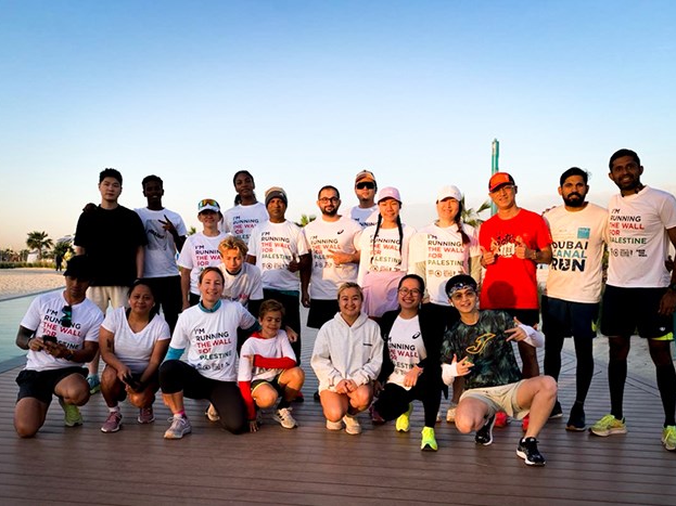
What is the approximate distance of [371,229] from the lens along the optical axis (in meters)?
4.98

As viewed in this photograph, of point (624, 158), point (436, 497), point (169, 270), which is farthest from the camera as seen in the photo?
point (169, 270)

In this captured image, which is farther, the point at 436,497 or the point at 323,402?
the point at 323,402

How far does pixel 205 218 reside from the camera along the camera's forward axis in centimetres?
547

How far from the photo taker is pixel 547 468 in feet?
11.5

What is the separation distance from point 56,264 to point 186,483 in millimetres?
53389

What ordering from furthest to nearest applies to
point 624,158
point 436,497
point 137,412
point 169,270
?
point 169,270 → point 137,412 → point 624,158 → point 436,497

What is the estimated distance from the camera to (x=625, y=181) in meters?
4.05

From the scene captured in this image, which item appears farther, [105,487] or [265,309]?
[265,309]

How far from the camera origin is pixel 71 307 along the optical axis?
15.0ft

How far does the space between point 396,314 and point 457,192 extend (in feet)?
3.84

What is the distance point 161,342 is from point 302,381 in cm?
120

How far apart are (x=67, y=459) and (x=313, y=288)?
98.4 inches

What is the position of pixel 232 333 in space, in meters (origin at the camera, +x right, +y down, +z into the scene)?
(-0.87, 0.66, 4.60)

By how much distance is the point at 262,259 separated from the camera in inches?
212

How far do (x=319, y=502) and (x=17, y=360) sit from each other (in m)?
5.98

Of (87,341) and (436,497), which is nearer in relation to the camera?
(436,497)

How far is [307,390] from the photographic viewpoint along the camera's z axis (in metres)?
5.83

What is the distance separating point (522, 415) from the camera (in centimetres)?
386

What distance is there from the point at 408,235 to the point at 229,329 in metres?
1.76

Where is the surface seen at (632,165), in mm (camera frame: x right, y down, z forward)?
(2174, -649, 4037)

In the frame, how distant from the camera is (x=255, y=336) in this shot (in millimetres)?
4661

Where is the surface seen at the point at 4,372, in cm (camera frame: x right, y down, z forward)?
(-399, 143, 675)
